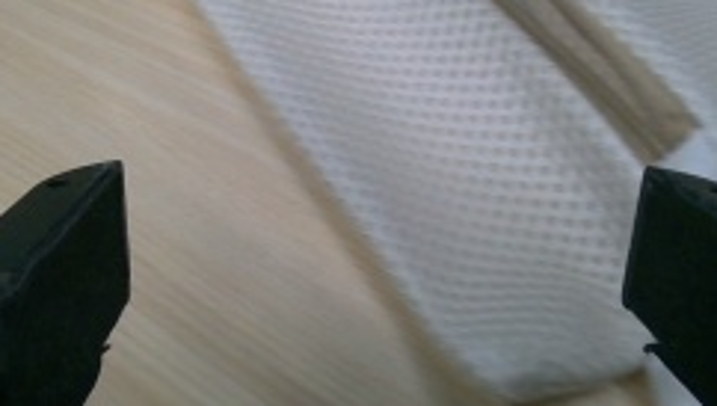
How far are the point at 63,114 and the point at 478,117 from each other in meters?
0.104

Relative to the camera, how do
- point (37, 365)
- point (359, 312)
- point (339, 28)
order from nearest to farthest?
point (37, 365) → point (359, 312) → point (339, 28)

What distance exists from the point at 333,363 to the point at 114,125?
81 millimetres

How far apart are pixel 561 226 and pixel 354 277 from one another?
4.5cm

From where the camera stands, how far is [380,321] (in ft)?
0.460

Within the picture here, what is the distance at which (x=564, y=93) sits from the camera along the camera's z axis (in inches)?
5.85

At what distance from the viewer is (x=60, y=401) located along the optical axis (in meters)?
0.073

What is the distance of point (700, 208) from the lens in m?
0.081

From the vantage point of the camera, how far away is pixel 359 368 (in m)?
0.135

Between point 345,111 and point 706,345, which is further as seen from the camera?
point 345,111

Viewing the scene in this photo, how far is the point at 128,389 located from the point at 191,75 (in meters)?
0.081

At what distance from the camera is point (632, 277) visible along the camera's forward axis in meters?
0.093

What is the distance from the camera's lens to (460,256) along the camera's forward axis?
138mm

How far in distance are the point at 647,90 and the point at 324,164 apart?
0.072 meters

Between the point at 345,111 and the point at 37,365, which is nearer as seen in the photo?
the point at 37,365

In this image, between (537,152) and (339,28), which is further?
(339,28)

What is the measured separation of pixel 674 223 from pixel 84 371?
0.076 meters

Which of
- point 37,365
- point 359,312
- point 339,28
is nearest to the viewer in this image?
point 37,365

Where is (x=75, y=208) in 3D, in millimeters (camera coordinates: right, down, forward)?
(-34, 1, 75)

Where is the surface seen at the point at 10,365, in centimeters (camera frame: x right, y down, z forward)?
(-3.4, 1.6, 6.1)

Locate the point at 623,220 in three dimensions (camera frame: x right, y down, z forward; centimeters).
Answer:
(5.5, 0.3, 13.8)

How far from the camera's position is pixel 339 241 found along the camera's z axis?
5.84 inches

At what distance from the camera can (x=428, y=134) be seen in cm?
15.1
